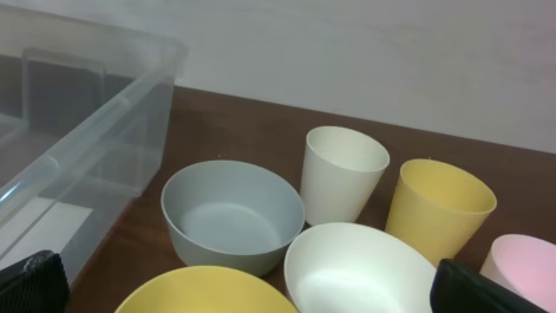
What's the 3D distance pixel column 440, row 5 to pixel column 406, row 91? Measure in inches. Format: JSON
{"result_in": 5.1}

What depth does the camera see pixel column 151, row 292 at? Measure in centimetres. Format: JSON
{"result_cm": 23.6}

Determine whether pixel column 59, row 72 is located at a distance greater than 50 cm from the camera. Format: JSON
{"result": false}

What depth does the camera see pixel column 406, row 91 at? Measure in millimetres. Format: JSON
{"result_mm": 606}

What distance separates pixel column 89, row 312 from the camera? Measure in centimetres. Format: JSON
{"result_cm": 25.8}

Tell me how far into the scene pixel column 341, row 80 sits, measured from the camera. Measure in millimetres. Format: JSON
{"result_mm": 599}

